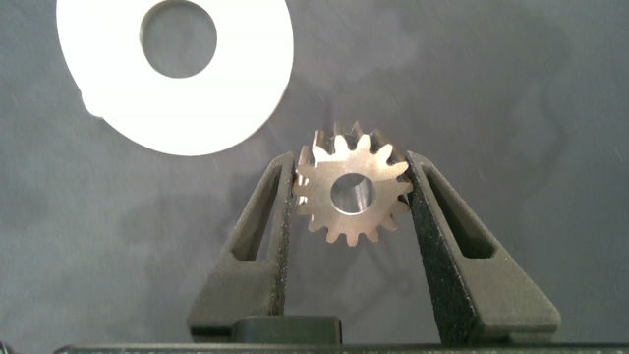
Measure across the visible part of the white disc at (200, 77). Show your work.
True size ~ 13.3 cm
Edges: (74, 77), (289, 77)
Apparent size = 289 - 74 = 215 px
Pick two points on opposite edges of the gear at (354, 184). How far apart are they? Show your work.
True size ~ 3.6 cm
Edges: (298, 174), (405, 193)
Apparent size = sqrt((405 - 298)**2 + (193 - 174)**2) = 109 px
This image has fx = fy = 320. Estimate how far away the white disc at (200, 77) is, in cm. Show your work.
Distance = focal length * true size / apparent size = 320 * 13.3 / 215 = 19.8 cm
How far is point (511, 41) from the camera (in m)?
0.214
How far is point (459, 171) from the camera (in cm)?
23.3
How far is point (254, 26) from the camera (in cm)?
20.0
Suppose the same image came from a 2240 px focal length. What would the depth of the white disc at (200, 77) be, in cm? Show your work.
Distance = focal length * true size / apparent size = 2240 * 13.3 / 215 = 138.6 cm
